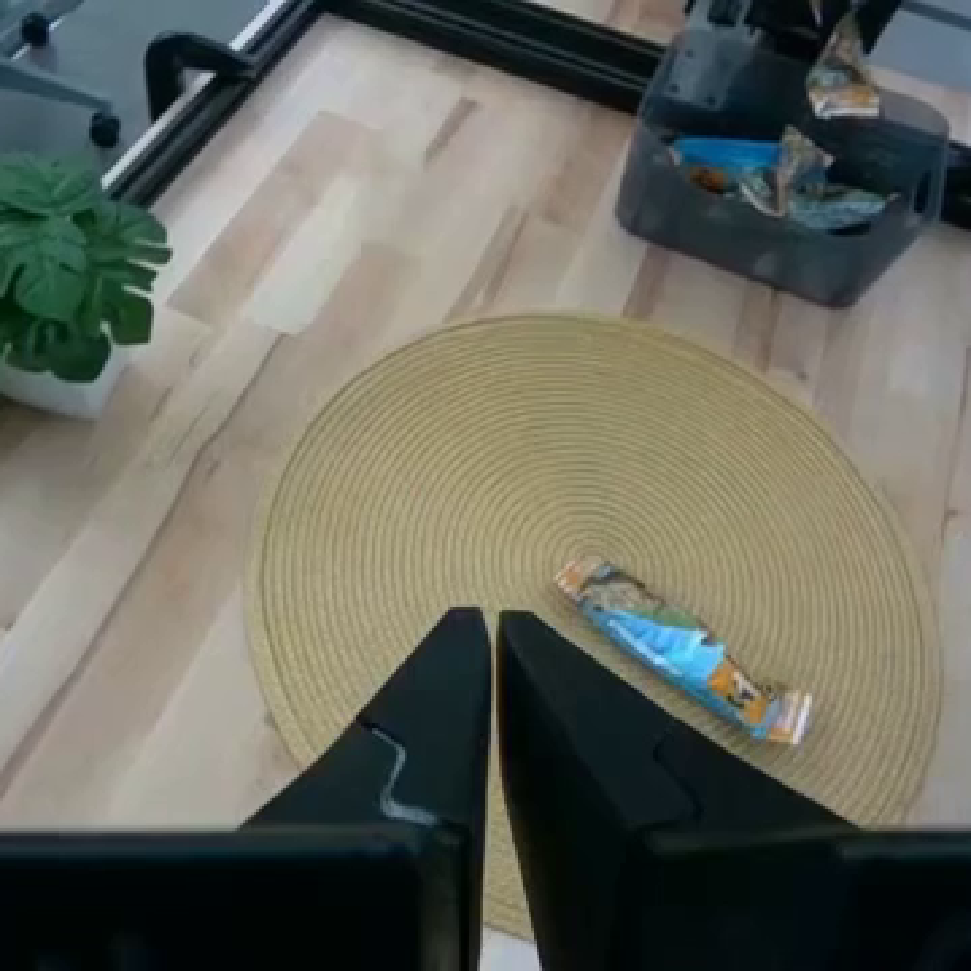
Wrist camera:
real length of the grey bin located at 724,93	9 inches
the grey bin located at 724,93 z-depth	25 inches
